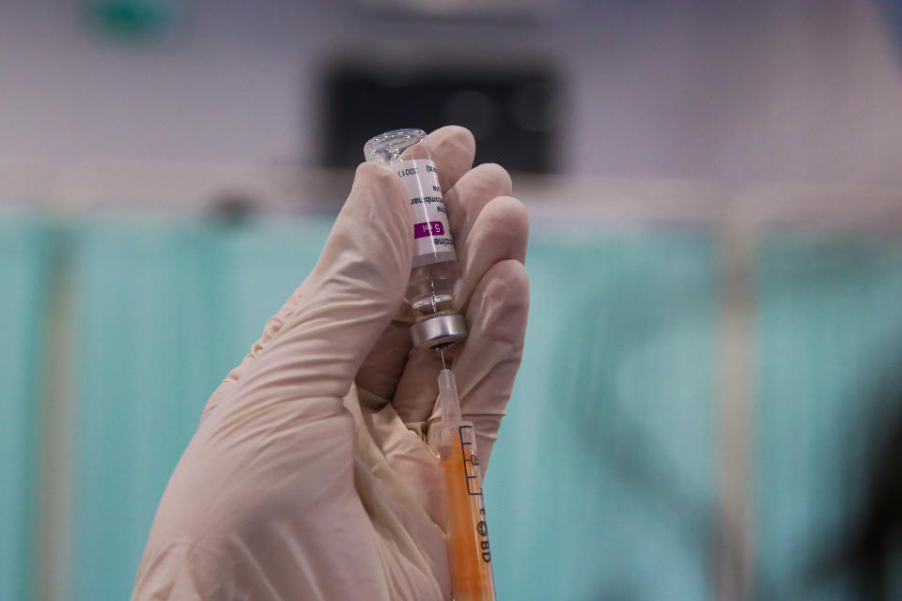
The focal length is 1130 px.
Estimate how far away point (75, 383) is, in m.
0.442
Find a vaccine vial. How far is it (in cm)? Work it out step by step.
Pixel: (426, 238)
Endpoints: (403, 130), (446, 346)
Size in pixels = sqrt((446 - 403)^2 + (346 - 130)^2) = 220 px
Real size: about 6.0 cm
Depth = focal length * real size / size in pixels = 1130 * 6.0 / 220 = 30.8 cm
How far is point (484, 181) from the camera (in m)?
0.316
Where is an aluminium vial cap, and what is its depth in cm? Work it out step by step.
Pixel: (439, 331)
Endpoints: (411, 338), (466, 326)
Size in pixels = sqrt((466 - 411)^2 + (338 - 326)^2) = 56 px
Real size: about 1.5 cm
Depth = focal length * real size / size in pixels = 1130 * 1.5 / 56 = 30.3 cm
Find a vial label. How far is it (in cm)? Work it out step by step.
Pixel: (427, 211)
Endpoints: (414, 159), (438, 262)
Size in pixels = sqrt((438 - 414)^2 + (262 - 159)^2) = 106 px
Real size: about 2.9 cm
Depth = focal length * real size / size in pixels = 1130 * 2.9 / 106 = 30.9 cm
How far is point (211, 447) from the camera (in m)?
0.286
